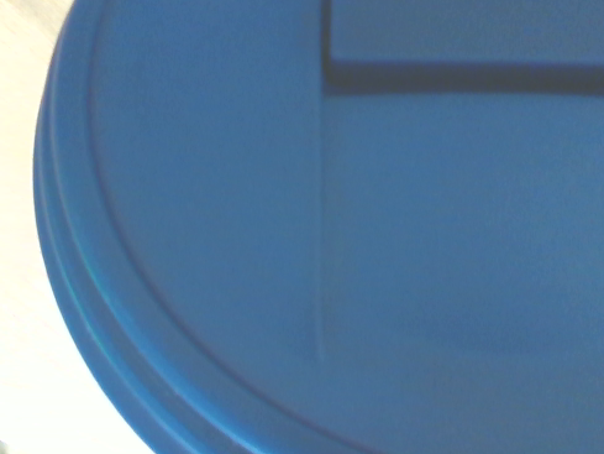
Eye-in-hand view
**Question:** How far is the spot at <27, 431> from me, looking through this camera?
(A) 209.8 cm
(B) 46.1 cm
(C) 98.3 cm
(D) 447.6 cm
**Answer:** (B)

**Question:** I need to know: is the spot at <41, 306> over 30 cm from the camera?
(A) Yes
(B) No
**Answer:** (A)

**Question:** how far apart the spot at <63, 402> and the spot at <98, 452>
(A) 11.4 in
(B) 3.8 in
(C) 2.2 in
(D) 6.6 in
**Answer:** (C)

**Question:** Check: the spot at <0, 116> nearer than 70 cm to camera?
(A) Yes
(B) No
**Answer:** (A)

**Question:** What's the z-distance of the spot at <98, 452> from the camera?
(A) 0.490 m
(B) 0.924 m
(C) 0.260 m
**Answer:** (A)

